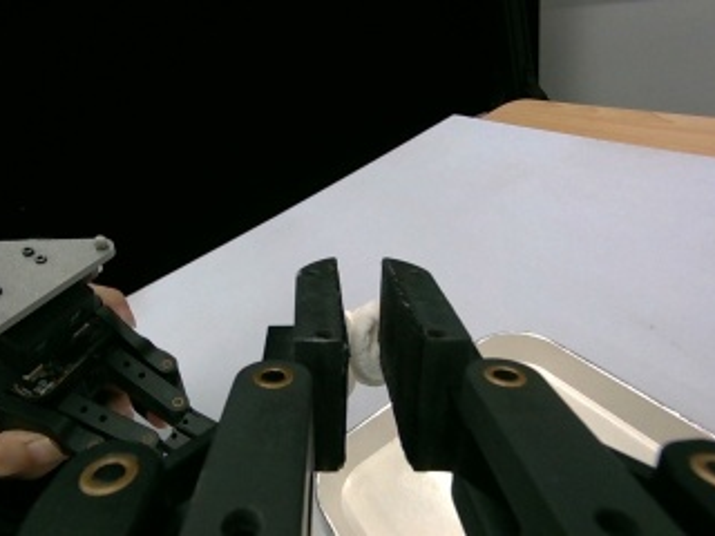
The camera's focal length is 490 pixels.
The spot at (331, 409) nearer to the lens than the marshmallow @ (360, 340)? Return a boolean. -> true
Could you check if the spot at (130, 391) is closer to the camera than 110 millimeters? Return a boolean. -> false
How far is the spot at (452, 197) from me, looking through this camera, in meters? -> The spot at (452, 197) sits about 0.46 meters away.
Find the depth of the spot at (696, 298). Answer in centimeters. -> Around 29 centimeters.
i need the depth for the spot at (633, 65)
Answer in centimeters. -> The camera is 108 centimeters from the spot at (633, 65).
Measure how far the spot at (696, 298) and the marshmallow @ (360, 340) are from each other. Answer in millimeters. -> I get 265 millimeters.
